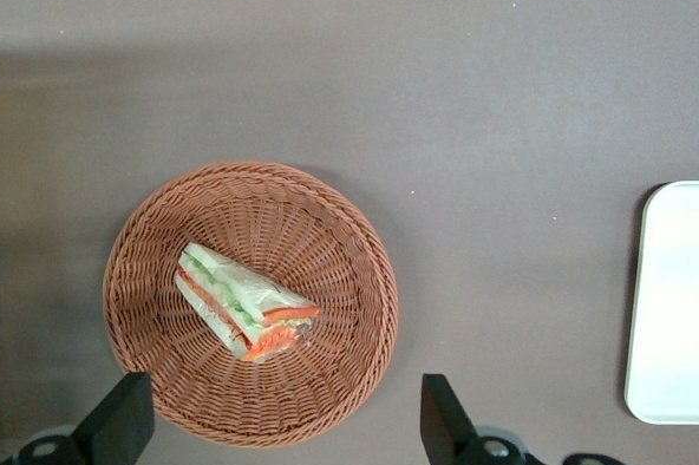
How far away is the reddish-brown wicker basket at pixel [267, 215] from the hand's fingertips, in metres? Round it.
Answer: roughly 0.32 metres
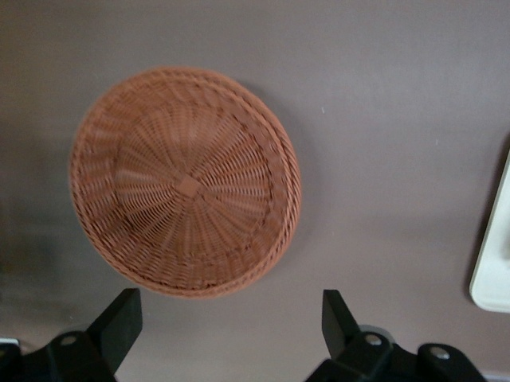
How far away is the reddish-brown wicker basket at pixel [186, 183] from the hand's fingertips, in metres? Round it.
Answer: roughly 0.28 metres
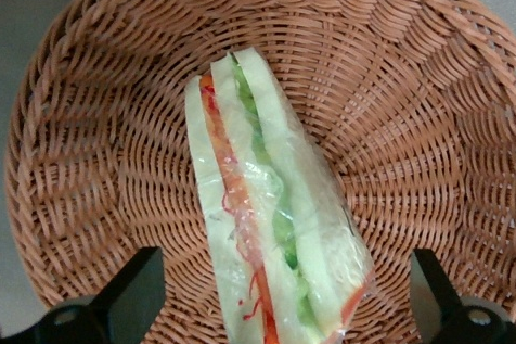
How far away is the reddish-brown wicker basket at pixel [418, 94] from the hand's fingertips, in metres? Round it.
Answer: roughly 0.12 metres
